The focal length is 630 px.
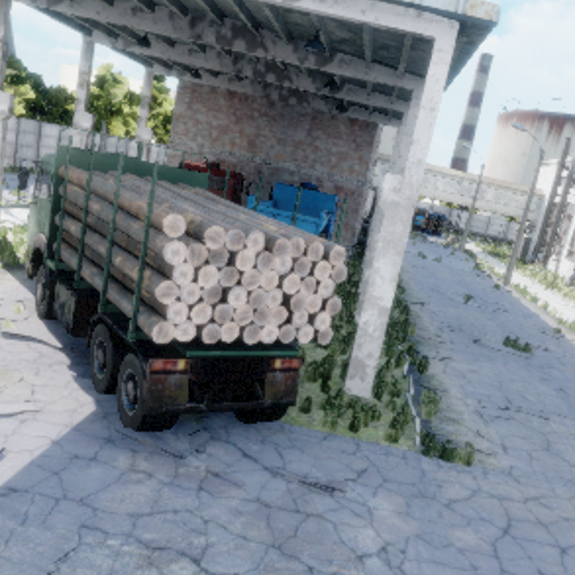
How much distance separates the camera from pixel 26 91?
5506 cm

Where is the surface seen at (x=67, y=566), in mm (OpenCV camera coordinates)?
(-2329, 3015, 6776)

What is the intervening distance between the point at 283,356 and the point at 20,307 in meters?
7.60

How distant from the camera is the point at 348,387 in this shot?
13.9 meters

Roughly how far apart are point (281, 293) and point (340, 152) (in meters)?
24.7

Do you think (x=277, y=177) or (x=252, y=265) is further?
(x=277, y=177)

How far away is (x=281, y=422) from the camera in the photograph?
38.1 ft

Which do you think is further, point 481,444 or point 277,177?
point 277,177

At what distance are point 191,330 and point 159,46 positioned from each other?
20.0 meters

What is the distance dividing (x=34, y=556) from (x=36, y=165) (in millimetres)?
48334

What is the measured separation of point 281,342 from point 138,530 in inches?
161

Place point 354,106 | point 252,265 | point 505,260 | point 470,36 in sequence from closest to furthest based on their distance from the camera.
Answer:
point 252,265, point 470,36, point 354,106, point 505,260

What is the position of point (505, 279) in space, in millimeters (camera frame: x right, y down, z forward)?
(14793, -426, 41229)

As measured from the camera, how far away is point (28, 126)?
160ft

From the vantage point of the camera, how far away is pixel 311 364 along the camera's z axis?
47.8 feet

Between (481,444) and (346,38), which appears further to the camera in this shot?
(346,38)

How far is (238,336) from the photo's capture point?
32.2 feet

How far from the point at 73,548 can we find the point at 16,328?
25.6ft

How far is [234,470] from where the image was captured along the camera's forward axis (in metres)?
9.51

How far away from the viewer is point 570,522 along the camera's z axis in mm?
9682

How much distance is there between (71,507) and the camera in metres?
7.87

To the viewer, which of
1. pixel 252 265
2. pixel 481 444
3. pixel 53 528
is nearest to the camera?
pixel 53 528

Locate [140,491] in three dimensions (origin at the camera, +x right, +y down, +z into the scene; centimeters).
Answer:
(-194, 277, 847)
